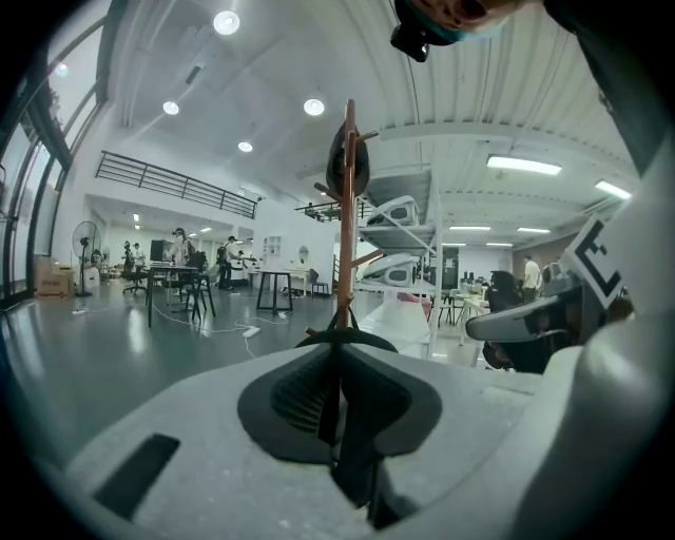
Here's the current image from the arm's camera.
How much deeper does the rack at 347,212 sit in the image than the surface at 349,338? 0.06 metres.
